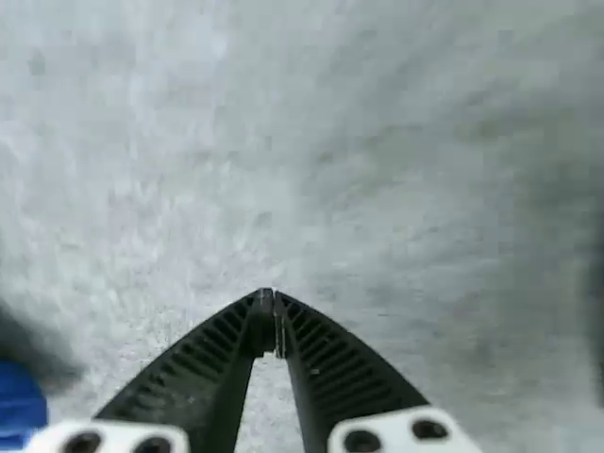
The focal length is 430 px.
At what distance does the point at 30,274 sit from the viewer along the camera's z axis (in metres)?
0.154

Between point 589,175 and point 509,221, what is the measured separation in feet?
0.086

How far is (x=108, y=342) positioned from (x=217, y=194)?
0.080 m

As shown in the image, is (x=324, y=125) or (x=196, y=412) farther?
(x=324, y=125)

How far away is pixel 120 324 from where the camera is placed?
0.164 m

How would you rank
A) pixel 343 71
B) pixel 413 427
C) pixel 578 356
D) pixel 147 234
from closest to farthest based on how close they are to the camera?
1. pixel 413 427
2. pixel 343 71
3. pixel 147 234
4. pixel 578 356

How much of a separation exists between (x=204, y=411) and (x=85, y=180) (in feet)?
0.292

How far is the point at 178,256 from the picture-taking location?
149mm

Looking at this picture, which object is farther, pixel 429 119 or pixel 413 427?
pixel 429 119

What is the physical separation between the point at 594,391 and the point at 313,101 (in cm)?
16.8

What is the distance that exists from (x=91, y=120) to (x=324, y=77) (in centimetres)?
7.0

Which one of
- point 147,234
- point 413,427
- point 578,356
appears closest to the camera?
point 413,427

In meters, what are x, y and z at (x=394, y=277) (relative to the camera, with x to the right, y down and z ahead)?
(0.036, 0.020, 0.151)

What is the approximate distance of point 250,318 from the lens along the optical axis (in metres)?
0.112

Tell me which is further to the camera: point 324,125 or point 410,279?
point 410,279

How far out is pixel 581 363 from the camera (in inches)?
6.68

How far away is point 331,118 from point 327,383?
0.073m

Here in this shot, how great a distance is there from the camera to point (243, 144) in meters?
0.129

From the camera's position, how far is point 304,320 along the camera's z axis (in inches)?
4.44

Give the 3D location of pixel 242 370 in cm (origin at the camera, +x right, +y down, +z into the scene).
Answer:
(-1.2, 3.6, 10.3)

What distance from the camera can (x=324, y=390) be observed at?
3.39 inches

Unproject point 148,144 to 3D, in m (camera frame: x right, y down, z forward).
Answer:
(-0.044, -0.023, 0.131)

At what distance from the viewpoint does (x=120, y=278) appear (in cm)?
15.4
